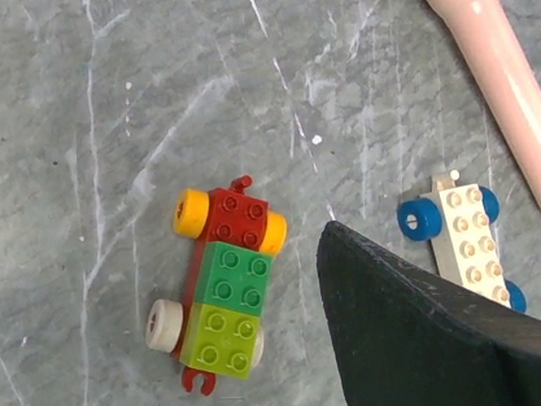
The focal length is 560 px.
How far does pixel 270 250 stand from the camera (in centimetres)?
33.0

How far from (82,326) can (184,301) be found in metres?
0.06

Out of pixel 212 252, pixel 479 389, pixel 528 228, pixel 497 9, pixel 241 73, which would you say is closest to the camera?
pixel 479 389

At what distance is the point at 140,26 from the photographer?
33.4cm

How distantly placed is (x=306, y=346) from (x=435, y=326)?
0.28m

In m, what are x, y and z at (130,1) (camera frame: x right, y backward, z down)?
(-0.087, -0.332, -0.125)

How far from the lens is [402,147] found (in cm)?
40.5

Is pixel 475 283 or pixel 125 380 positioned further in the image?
pixel 475 283

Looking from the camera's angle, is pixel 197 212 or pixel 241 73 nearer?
pixel 197 212

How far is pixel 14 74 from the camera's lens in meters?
0.30

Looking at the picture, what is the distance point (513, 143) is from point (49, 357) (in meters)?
0.34

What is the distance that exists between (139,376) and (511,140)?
0.30 m

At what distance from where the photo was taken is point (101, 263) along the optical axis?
0.31 meters

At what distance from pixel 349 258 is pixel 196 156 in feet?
0.73

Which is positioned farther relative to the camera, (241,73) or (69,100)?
(241,73)

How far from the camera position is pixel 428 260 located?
1.317 feet

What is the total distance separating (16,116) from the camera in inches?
11.65

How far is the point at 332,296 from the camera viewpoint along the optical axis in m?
0.14

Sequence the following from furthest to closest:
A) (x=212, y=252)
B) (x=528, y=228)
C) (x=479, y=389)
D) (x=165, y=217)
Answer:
(x=528, y=228) → (x=165, y=217) → (x=212, y=252) → (x=479, y=389)

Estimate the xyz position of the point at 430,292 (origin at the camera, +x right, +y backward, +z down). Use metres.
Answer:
(0.026, -0.103, 0.015)

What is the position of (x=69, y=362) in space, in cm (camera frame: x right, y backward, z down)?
(-10.9, -29.5, 8.7)

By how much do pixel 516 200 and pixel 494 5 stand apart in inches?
5.51

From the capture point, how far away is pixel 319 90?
1.256ft
